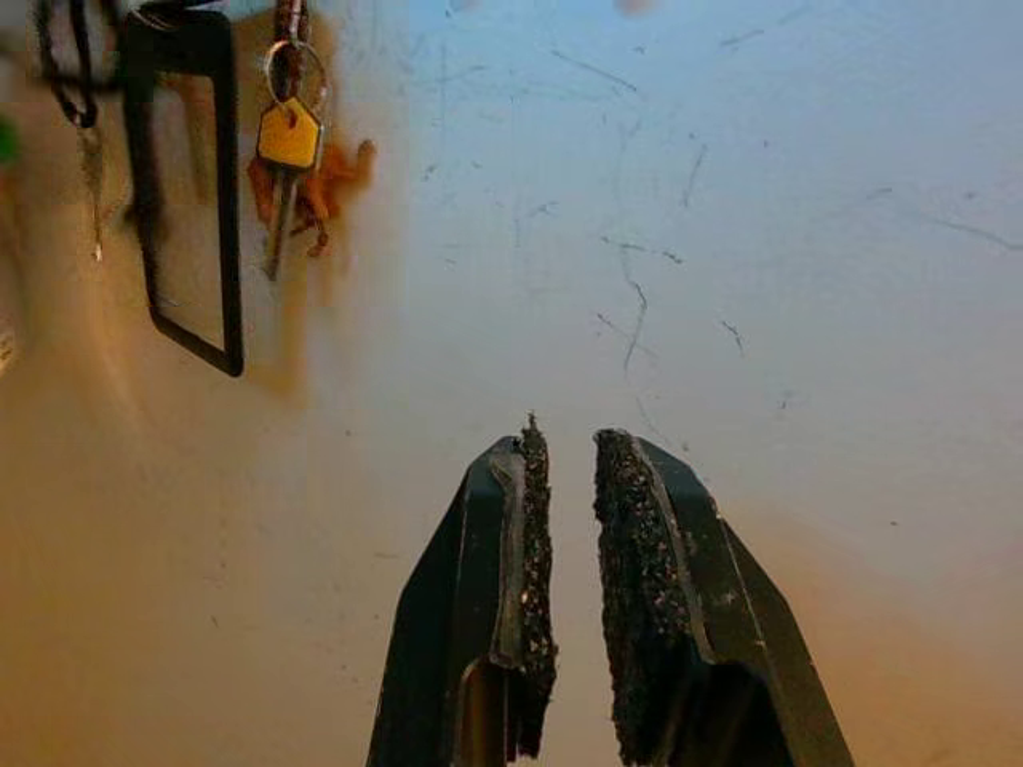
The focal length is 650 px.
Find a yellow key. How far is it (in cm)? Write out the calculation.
Pixel: (290, 128)
Endpoints: (285, 167), (296, 98)
Size in the image = √((296 - 285)² + (167 - 98)²) = 70 px
Real size ≈ 1.8 cm
Depth = focal length · real size / size in the image = 650 · 1.8 / 70 = 16.7 cm
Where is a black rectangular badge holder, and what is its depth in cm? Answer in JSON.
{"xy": [176, 40], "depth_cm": 18.1}
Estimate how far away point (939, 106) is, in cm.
11.5
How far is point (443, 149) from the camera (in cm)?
15.8
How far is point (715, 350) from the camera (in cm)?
14.3
